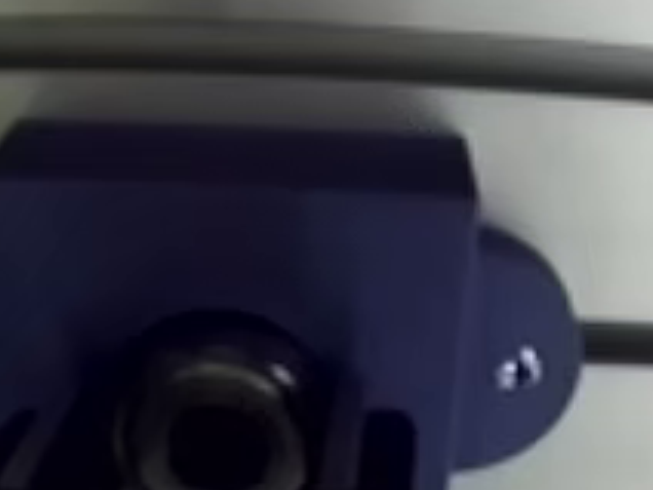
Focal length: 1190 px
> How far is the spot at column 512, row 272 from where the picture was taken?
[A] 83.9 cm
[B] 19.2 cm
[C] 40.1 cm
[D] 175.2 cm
[B]
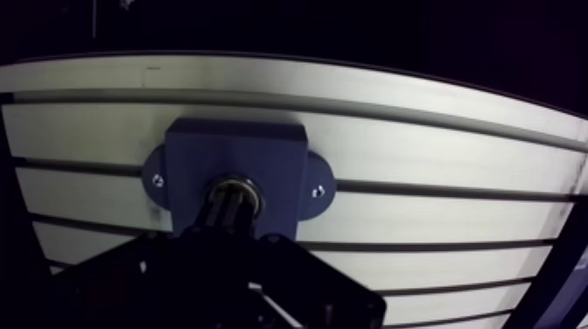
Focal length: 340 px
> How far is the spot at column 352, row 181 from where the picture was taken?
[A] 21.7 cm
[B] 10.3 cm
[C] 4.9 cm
[A]
